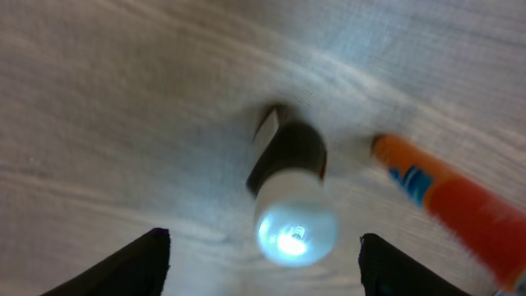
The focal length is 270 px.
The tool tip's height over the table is 10.8 centimetres.
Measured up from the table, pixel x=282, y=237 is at 11.3 centimetres.
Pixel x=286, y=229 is 11.3 centimetres above the table.
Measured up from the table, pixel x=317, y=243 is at 11.3 centimetres.
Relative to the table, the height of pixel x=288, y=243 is 11.3 centimetres.
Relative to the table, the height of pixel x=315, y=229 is 11.2 centimetres.
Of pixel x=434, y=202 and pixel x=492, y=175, pixel x=492, y=175 is lower.
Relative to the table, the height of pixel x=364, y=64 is 0.0 centimetres.
